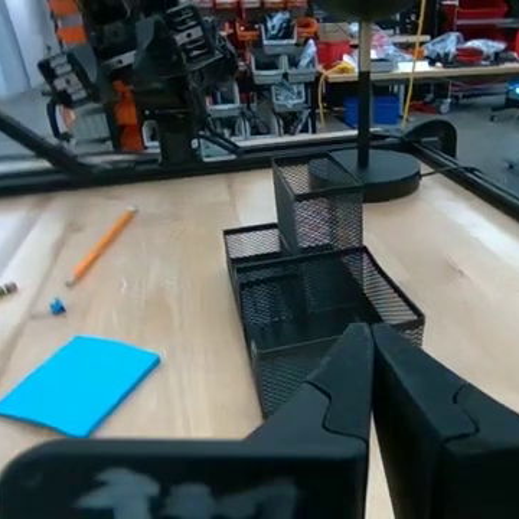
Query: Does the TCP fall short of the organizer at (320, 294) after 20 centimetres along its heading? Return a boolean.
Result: true
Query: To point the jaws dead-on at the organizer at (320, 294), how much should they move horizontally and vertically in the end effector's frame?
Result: 12 millimetres to the left; 99 millimetres down
